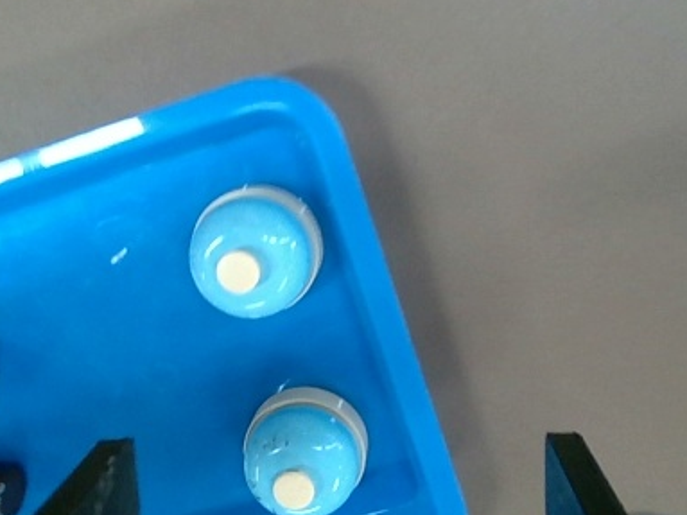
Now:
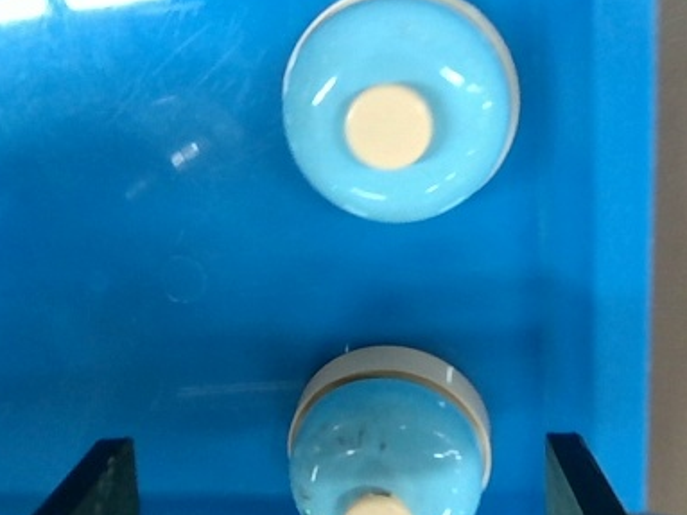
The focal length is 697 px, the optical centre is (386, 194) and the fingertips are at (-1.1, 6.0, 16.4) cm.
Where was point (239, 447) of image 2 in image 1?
[221, 474]
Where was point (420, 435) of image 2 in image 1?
[312, 434]
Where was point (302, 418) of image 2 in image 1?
[248, 442]
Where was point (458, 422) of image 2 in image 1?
[335, 424]
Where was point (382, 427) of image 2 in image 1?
[286, 432]
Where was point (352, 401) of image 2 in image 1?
[271, 424]
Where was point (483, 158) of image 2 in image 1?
[298, 272]
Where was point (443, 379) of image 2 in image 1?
[322, 400]
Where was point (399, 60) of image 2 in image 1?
[237, 237]
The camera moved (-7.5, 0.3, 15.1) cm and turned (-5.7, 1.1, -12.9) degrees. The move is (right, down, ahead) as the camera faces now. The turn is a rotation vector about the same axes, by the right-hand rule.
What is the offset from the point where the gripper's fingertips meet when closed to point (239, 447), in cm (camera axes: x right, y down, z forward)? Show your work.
Match in image 1: (221, 474)
Lens distortion: small
Corrected for the turn = (221, 474) rotated by (5.7, -1.1, 12.9) degrees = (163, 355)
Disparity in y = 355 - 447 = -92 px
Pixels from centre = 355 - 194 = 161 px
Depth = (focal length × move down - pixels from centre × move ahead) / disparity = (697 × 0.3 - 161 × 15.1) / (-92) = (209.1 - 2431.1) / (-92) = -2222 / (-92) = 24.2 cm
Right of the camera = (x - centre x) × depth / focal length = (239 - 386) × 24.2 / 697 = -5.1 cm
Down from the camera = (y - centre y) × depth / focal length = (447 - 194) × 24.2 / 697 = 8.8 cm
From the fingertips = (right, down, depth) - fingertips = (-5.1, 8.8, 24.2) - (-1.1, 6.0, 16.4) = (-4.0, 2.8, 7.8) cm
Between the fingers? no
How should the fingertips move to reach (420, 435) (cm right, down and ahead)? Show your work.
Match in image 1: (312, 434)
Lens distortion: small
Corrected for the turn = (312, 434) rotated by (5.7, -1.1, 12.9) degrees = (258, 337)
Disparity in x = 258 - 420 = -162 px
Pixels from centre = 258 - 386 = -128 px
Depth = (focal length × move right - pixels from centre × move ahead) / disparity = (697 × (-7.5) - (-128) × 15.1) / (-162) = (-5227.5 - (-1932.8)) / (-162) = -3294.7 / (-162) = 20.3 cm
Right of the camera = (x - centre x) × depth / focal length = (420 - 386) × 20.3 / 697 = 1.0 cm
Down from the camera = (y - centre y) × depth / focal length = (435 - 194) × 20.3 / 697 = 7.0 cm
From the fingertips = (right, down, depth) - fingertips = (1.0, 7.0, 20.3) - (-1.1, 6.0, 16.4) = (2.1, 1.0, 3.9) cm
Between the fingers? no
